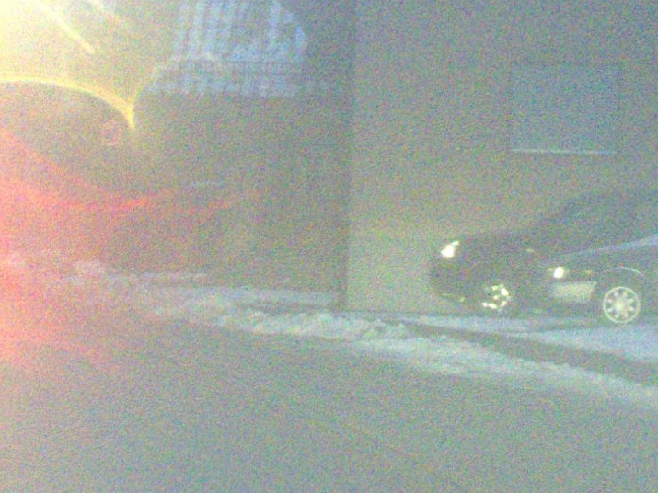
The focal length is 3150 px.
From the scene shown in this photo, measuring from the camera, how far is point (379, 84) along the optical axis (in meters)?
41.9

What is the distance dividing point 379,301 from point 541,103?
3.36 m

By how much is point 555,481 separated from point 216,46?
3158cm

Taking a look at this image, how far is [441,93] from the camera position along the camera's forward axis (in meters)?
41.6

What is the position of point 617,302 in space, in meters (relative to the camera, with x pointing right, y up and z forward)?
(3.28, -0.63, 35.96)

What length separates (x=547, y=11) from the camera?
41.5 meters

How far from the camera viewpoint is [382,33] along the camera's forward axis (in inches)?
1638

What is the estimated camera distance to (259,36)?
4955 cm

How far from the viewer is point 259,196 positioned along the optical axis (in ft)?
165

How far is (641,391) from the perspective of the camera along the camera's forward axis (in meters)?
26.2

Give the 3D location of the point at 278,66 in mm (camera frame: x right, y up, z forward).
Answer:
(-787, 2762, 48768)

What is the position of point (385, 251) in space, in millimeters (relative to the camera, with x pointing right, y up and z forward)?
(738, -65, 41533)

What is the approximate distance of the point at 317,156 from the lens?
1986 inches

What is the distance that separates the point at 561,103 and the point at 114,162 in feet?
46.6

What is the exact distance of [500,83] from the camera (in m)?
41.6

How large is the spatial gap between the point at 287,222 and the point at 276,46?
9.70 ft

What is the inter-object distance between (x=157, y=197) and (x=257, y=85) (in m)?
6.34
